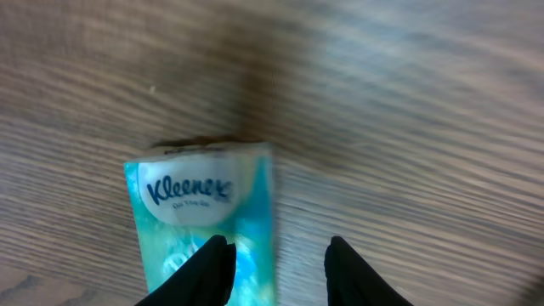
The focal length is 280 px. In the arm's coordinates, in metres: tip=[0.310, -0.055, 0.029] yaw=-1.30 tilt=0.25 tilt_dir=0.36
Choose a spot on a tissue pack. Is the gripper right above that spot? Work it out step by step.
Tissue pack: pixel (200, 213)
Spot straight below the gripper: (271, 229)
Gap right in the image ≈ -0.026 m
Gap up in the image ≈ 0.009 m
Image right, in the arm's axes = (cos(yaw), sin(yaw)) = (cos(-1.30), sin(-1.30)) = (0.267, -0.964)
Image up, in the arm's axes = (-sin(yaw), cos(yaw)) = (0.964, 0.267)
Move = gap right × image right + gap up × image up = -0.026 × (0.267, -0.964) + 0.009 × (0.964, 0.267) = (0.002, 0.027) m
New position = tip + move = (0.310, -0.055) + (0.002, 0.027) = (0.312, -0.028) m
Distance to move = √(0.002² + 0.027²) = 0.027 m
Lined up (within 0.02 m)? 0.027 ≥ 0.02, so no
